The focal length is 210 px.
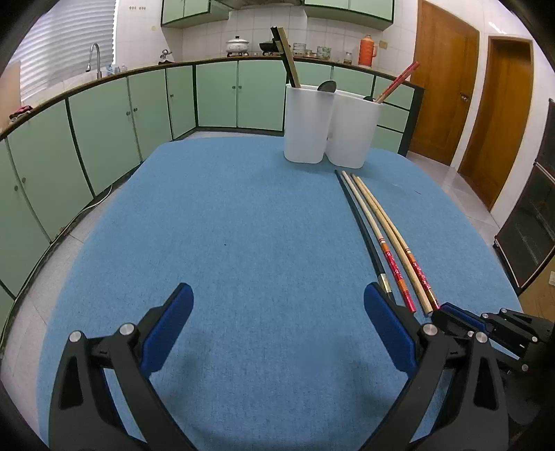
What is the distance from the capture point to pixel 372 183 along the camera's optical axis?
0.312 m

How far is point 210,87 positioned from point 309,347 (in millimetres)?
2247

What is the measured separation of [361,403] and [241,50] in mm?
2425

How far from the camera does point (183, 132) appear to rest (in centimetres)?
180.2

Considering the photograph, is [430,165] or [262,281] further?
[430,165]

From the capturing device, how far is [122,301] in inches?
5.47

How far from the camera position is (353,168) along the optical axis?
1.130ft

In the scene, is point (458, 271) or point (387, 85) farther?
point (387, 85)

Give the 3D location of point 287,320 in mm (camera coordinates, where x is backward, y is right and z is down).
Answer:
(-146, 6, 68)

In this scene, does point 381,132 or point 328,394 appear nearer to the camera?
point 328,394

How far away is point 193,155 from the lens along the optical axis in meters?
0.345

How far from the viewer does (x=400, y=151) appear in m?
1.711

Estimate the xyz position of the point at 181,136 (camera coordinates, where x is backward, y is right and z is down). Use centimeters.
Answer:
(-179.0, -95.5, -89.2)

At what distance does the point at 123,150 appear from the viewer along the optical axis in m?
1.122

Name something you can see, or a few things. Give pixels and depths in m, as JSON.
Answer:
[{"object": "wooden-handled utensil", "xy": [288, 59], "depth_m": 0.209}, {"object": "red chopstick", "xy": [399, 82], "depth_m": 0.220}]

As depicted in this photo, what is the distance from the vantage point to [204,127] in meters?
2.008

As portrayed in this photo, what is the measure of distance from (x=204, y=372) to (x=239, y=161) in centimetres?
29.8

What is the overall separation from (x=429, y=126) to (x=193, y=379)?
2.894m
